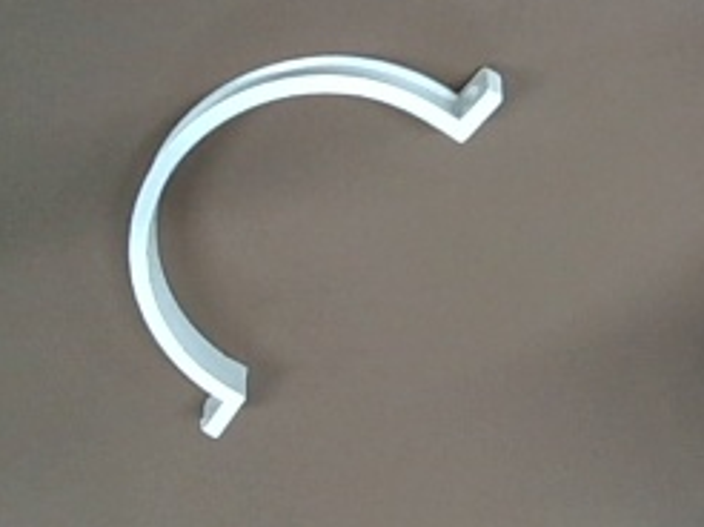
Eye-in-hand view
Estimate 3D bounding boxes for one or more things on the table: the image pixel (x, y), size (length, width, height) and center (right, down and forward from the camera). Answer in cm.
1. white curved plastic part: [445, 110]; [19.2, 9.1, 2.1]; [-3.2, -2.7, 45.3] cm

